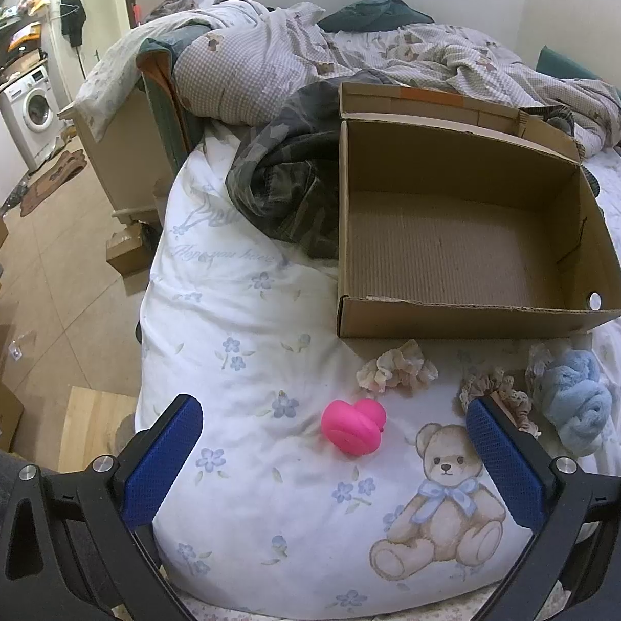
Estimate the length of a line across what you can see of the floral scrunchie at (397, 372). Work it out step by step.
Actual size ≈ 5.5 cm
Opposite edges: (363, 389), (426, 360)
Size in pixels = √((426 − 363)² + (389 − 360)²) = 69 px
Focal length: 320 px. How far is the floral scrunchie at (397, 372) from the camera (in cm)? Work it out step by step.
Distance = focal length × actual size ÷ size in pixels = 320 × 5.5 ÷ 69 = 25.5 cm
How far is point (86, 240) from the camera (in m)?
1.01
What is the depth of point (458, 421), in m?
0.24
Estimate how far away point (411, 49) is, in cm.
64.8
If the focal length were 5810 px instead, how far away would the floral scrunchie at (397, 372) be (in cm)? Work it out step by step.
Distance = focal length × actual size ÷ size in pixels = 5810 × 5.5 ÷ 69 = 463.1 cm
